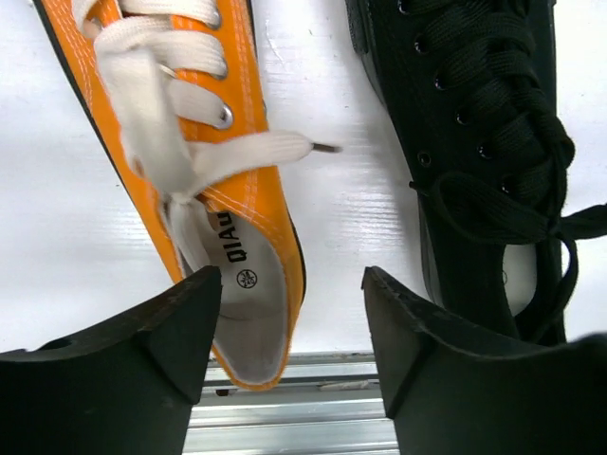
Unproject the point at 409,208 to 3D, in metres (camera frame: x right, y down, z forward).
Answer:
(0.060, -0.014, 0.216)

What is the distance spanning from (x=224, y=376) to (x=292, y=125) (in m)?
0.166

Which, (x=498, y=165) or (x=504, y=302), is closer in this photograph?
(x=498, y=165)

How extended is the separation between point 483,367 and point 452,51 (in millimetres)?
125

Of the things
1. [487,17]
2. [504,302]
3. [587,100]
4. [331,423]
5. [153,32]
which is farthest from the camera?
[331,423]

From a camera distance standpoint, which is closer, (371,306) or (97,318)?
(371,306)

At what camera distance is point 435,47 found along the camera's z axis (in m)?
0.144

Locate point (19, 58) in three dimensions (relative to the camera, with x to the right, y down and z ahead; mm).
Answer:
(-139, -85, 179)

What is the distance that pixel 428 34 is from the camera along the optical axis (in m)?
0.143

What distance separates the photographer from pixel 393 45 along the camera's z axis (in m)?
0.154

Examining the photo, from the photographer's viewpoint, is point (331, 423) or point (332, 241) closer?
point (332, 241)

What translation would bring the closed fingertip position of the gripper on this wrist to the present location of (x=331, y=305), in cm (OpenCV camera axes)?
(2.2, 2.9, 8.2)

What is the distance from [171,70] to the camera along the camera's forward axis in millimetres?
118

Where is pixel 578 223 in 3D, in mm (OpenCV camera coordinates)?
(109, -4, 148)

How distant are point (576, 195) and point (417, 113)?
0.432ft

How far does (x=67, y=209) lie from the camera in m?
0.203

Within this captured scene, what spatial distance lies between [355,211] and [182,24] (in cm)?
13.0

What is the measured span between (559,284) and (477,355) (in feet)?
0.481

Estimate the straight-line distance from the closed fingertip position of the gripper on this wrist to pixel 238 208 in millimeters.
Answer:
35

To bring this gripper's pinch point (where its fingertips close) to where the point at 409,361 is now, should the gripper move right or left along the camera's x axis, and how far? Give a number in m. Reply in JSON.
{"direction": "right", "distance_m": 0.032}

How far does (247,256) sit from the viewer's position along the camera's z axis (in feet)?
0.500

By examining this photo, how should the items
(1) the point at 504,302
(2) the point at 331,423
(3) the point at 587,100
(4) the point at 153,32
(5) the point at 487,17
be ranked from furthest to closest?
(2) the point at 331,423 → (3) the point at 587,100 → (1) the point at 504,302 → (5) the point at 487,17 → (4) the point at 153,32

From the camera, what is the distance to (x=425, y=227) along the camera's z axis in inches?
8.13

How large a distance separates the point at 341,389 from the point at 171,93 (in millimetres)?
215

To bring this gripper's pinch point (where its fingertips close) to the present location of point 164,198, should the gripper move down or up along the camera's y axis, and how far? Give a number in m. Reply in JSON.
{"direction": "up", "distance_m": 0.028}

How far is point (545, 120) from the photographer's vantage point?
13.7 cm

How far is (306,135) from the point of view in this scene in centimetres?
19.9
